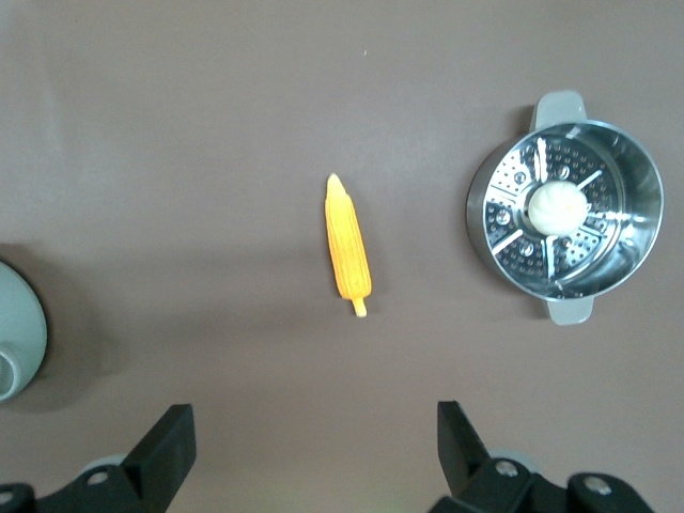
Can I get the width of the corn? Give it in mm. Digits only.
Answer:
47
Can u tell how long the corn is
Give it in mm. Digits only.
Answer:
210
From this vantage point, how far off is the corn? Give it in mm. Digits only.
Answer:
583
